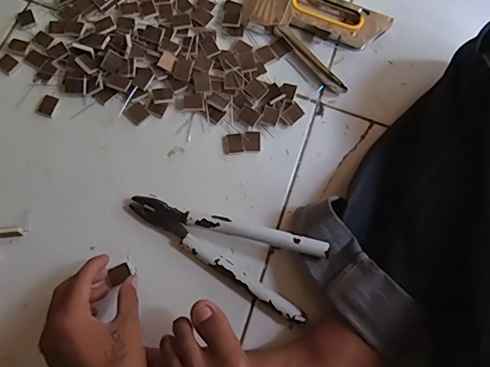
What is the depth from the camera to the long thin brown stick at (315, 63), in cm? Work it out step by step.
Edges: (275, 25), (342, 93)
True size across the view ≈ 11.9 cm
Apparent size = √((342 - 275)² + (93 - 25)²) = 95 px
Focal length ≈ 440 px
Distance = focal length · true size / apparent size = 440 · 11.9 / 95 = 55.1 cm
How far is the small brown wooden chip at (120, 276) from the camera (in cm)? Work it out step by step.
Edges: (107, 282), (133, 268)
True size across the view ≈ 3.1 cm
Apparent size = √((133 - 107)² + (282 - 268)²) = 30 px
Distance = focal length · true size / apparent size = 440 · 3.1 / 30 = 45.5 cm
